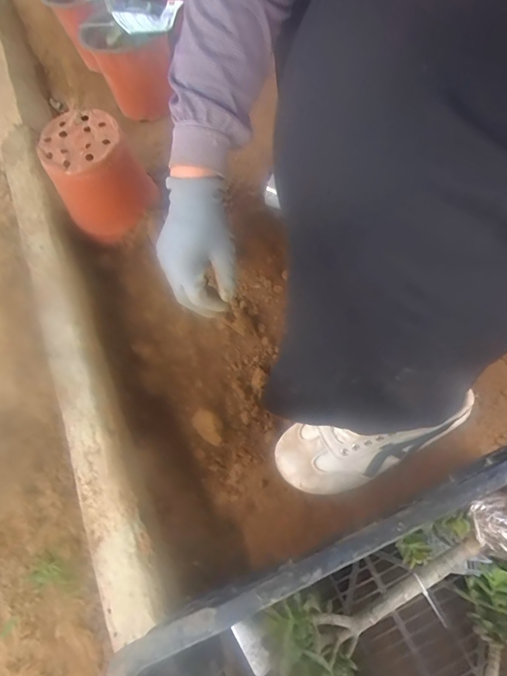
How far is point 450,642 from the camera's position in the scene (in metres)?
0.380

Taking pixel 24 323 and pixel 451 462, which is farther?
pixel 24 323

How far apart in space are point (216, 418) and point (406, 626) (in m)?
0.302

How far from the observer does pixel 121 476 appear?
0.455 metres

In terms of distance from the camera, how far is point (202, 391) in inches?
21.08

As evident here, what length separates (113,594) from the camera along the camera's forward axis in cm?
41.1

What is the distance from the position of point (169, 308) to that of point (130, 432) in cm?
20.0

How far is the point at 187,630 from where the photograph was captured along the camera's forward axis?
9.30 inches

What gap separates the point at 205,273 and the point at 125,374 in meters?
0.213

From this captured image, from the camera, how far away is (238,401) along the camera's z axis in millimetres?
527

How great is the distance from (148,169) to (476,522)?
66.3 cm

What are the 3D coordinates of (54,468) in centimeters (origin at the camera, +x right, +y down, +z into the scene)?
(-28.9, 19.0, 57.4)

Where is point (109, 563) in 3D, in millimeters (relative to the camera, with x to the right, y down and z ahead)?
(-154, 242, 424)

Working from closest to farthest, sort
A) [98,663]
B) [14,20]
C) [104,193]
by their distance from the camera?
[98,663] < [104,193] < [14,20]

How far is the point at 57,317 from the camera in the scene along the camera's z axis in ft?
1.812

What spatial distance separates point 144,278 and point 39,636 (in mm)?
484

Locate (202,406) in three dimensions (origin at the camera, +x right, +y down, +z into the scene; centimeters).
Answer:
(-6.7, 9.1, 52.5)

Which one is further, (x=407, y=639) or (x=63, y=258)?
(x=63, y=258)

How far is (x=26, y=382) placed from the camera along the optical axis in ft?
2.085

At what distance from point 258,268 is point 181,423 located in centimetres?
25.2

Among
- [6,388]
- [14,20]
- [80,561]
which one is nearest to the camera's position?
[80,561]

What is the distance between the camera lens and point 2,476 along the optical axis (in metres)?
0.577

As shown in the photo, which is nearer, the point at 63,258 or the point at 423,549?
the point at 423,549
